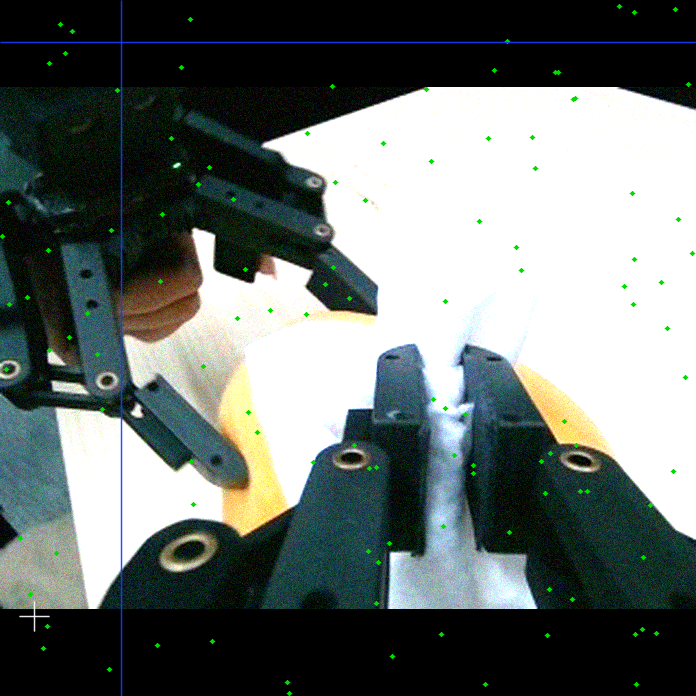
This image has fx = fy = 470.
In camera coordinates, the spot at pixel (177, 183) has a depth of six inches.
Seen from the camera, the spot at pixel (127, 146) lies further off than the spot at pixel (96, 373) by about one inch.
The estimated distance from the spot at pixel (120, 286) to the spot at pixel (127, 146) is two inches.
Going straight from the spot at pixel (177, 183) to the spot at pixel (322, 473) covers five inches.
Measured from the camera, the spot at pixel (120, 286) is seven inches away.
